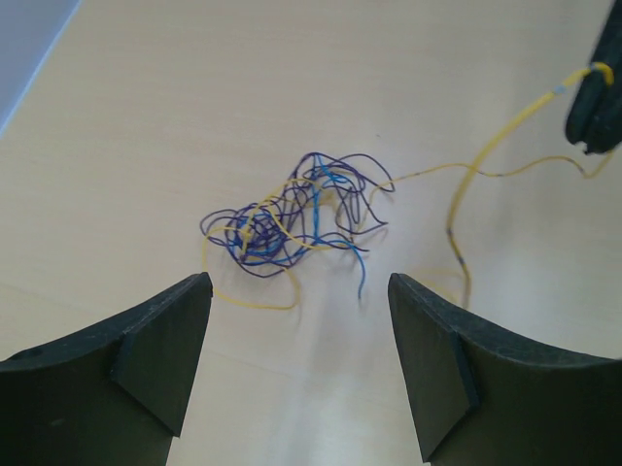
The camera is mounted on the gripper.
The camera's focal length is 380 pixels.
what depth is pixel (581, 330) at
Use a full sentence.

The camera is separated from pixel (581, 330) by 11.8 inches.

camera to pixel (597, 74) distance pls
Use a full sentence.

Pixel (597, 74) has a depth from the camera of 4.4 inches.

Tell me the distance between the camera and pixel (35, 54). Use a full sentence.

Along the camera's viewing axis, pixel (35, 54) is 19.4 inches out.

